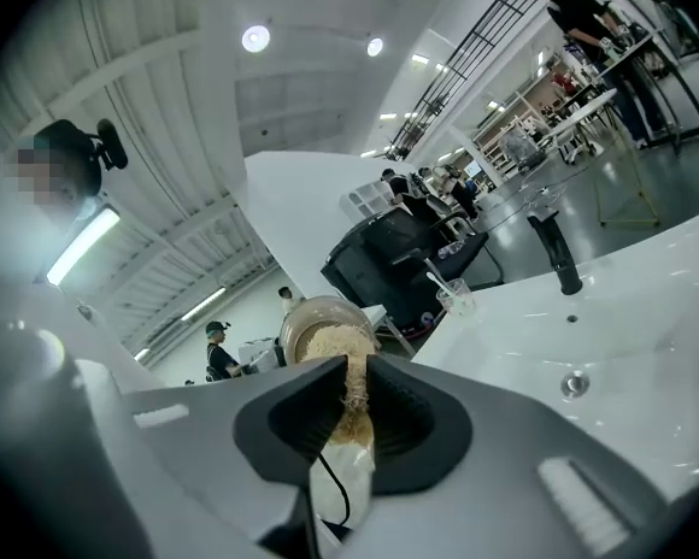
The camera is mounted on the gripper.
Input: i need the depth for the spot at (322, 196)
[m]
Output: 2.976 meters
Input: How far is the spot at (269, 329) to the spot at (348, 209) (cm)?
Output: 319.9 centimeters
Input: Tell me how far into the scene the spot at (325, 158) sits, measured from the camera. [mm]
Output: 3237 millimeters
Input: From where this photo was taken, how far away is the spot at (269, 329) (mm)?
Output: 4045 millimeters
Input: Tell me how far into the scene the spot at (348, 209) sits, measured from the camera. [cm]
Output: 303.7 centimeters
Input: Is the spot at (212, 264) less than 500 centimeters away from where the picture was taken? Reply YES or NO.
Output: YES
